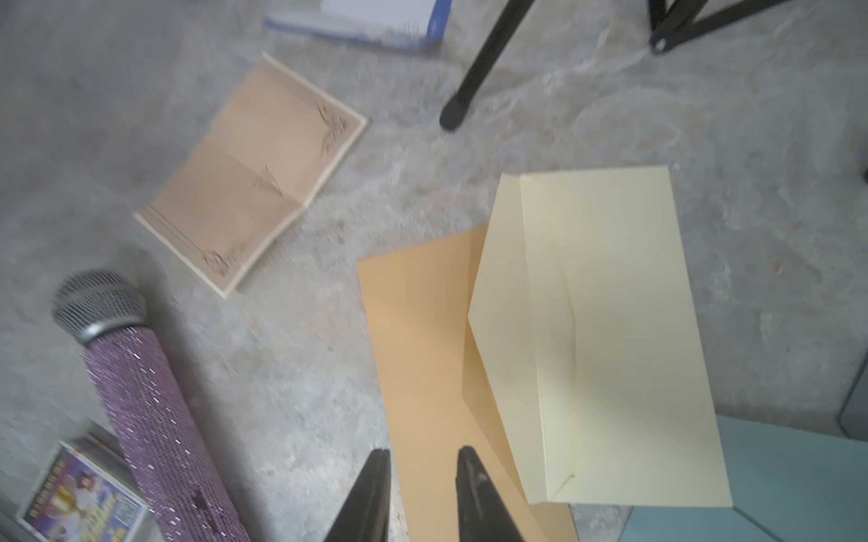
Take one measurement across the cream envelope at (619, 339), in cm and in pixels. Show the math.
Real size ≈ 15.5 cm
Opposite edges: (484, 366), (696, 325)
Apparent size = √((696 − 484)² + (366 − 325)²) = 216 px
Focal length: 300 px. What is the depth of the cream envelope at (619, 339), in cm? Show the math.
Distance = focal length × real size ÷ apparent size = 300 × 15.5 ÷ 216 = 21.5 cm
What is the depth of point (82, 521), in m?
0.220
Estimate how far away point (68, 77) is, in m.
0.321
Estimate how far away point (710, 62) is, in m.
0.252
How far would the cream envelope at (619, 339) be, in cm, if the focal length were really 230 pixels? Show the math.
Distance = focal length × real size ÷ apparent size = 230 × 15.5 ÷ 216 = 16.5 cm
